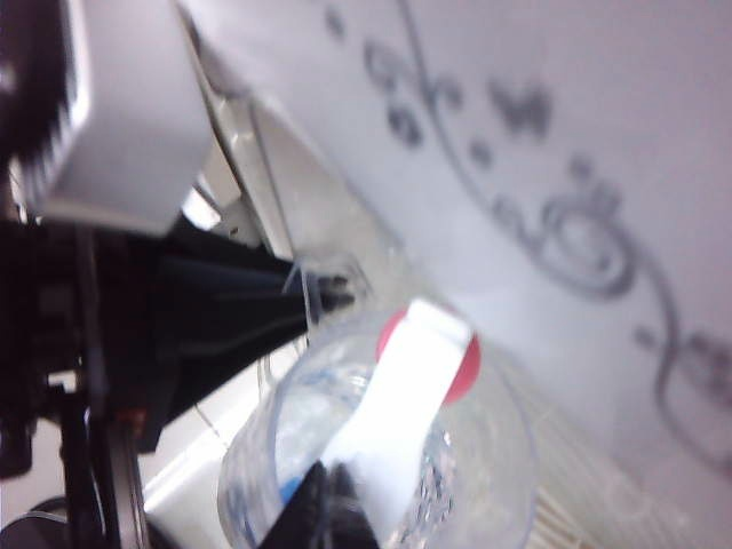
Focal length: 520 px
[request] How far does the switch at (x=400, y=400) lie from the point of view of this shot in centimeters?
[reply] Somewhere near 9.5 centimetres.
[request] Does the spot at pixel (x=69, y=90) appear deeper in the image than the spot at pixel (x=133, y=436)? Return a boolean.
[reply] false
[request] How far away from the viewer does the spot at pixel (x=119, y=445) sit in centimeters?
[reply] 13.0 centimetres or so.
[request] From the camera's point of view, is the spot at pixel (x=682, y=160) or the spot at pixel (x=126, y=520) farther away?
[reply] The spot at pixel (x=126, y=520) is further.
